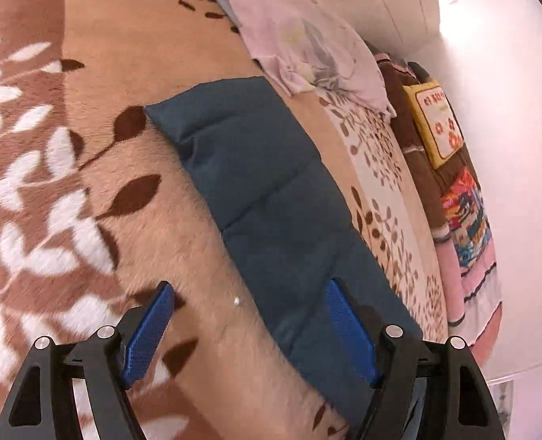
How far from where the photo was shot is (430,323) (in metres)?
0.491

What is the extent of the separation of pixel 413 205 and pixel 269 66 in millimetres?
547

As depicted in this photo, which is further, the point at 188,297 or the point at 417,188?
the point at 417,188

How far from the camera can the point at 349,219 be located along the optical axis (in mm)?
214

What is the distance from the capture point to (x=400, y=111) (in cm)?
71.5

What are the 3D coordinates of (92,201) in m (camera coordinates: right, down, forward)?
(-0.085, -0.009, 0.095)

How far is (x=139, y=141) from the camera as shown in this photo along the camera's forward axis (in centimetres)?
12.0

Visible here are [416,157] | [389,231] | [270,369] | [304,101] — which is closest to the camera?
[270,369]

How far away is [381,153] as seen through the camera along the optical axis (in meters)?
0.491

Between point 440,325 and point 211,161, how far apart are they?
0.838m

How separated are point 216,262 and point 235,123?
9.2 cm

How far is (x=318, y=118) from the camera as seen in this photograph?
29.7cm

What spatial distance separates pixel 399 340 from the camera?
68mm

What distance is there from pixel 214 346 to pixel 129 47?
0.212 meters

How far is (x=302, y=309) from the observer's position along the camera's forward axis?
149 millimetres

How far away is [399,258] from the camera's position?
36.8cm

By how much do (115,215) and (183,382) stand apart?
0.093m

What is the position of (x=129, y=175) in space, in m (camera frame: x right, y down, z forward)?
(-0.074, -0.024, 0.111)

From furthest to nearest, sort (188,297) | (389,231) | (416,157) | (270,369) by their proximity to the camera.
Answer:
1. (416,157)
2. (389,231)
3. (270,369)
4. (188,297)

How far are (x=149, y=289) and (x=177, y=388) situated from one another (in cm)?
5.5

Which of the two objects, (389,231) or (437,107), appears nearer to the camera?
(389,231)

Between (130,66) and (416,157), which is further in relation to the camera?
(416,157)

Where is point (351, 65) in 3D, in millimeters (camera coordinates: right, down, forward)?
(174, -318, 414)
